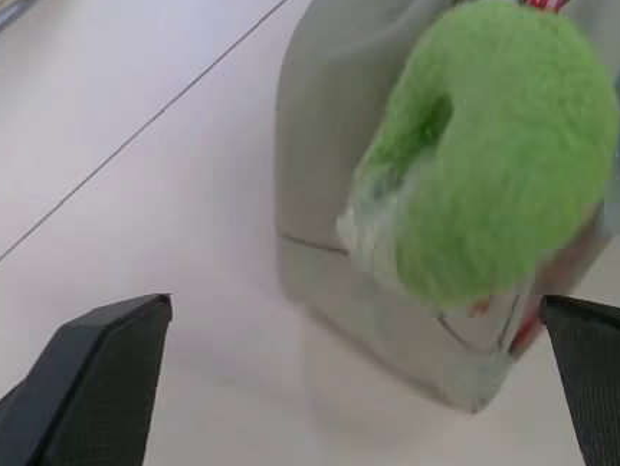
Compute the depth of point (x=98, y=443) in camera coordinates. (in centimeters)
6.8
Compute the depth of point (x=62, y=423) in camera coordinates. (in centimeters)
6.1
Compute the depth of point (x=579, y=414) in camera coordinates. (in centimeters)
8.9
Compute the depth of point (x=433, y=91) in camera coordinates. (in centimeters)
8.7
